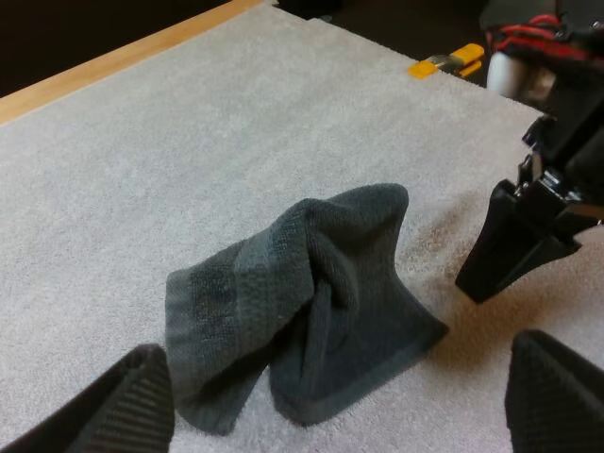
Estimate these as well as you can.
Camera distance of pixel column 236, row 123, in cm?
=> 65.5 cm
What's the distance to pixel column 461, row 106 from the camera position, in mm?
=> 688 mm
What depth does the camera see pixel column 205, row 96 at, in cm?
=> 69.0 cm
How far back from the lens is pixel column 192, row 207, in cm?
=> 55.6 cm
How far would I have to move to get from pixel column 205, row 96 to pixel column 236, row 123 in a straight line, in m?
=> 0.066 m
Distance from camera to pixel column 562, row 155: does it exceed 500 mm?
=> no
